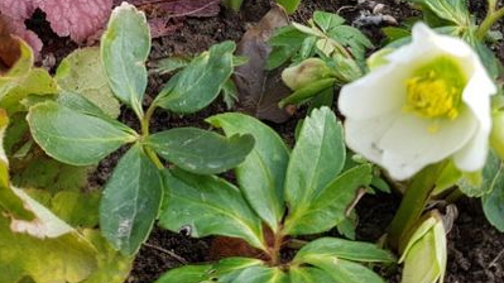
In reality, the clump of green leaves at [143, 145] is 99 mm wide.
Width-wise, the white hellebore flower comes in at 58 mm.
The camera is separated from the clump of green leaves at [143, 145] by 604 mm.
